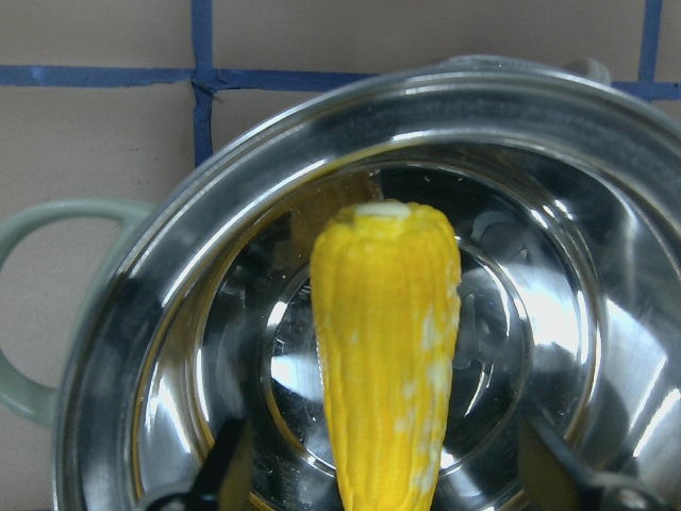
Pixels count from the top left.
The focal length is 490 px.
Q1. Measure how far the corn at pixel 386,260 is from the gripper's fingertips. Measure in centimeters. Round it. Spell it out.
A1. Six centimetres.

